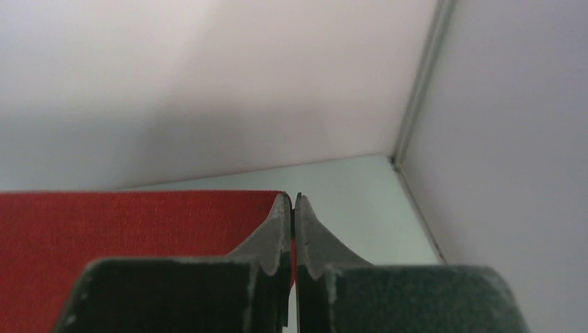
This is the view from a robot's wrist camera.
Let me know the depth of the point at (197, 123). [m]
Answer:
The point at (197, 123) sits about 0.667 m away.
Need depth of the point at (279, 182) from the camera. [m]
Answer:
About 0.776 m.
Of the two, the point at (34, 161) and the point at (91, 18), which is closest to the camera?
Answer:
The point at (91, 18) is closer.
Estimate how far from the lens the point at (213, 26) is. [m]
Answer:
About 0.525 m.
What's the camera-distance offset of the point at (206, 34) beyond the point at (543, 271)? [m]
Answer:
It's 0.116 m deeper.
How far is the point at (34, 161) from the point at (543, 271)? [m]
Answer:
They're about 0.985 m apart.
